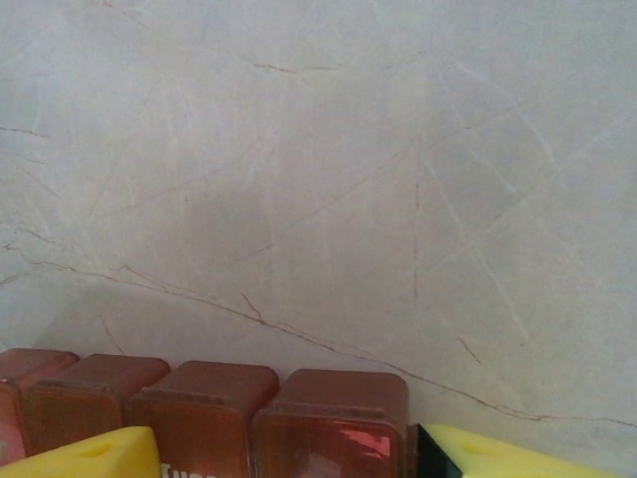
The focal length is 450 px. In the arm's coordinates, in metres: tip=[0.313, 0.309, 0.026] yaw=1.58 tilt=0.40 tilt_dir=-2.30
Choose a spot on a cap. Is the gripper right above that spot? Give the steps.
Cap: pixel (332, 433)
Spot straight below the gripper: (284, 447)
Gap right in the picture: about 0.012 m
Gap up in the picture: about 0.010 m
Picture right, in the arm's axes = (cos(yaw), sin(yaw)) = (cos(1.58), sin(1.58)) = (-0.009, 1.000)
Picture up, in the arm's axes = (-sin(yaw), cos(yaw)) = (-1.000, -0.009)
Move = gap right * picture right + gap up * picture up = 0.012 * (-0.009, 1.000) + 0.010 * (-1.000, -0.009) = (-0.010, 0.012) m
Goal = tip + move = (0.313, 0.309) + (-0.010, 0.012) = (0.303, 0.321) m
Distance to move = sqrt((-0.010)^2 + 0.012^2) = 0.016 m
Lined up (within 0.02 m)? 0.016 < 0.02, so yes
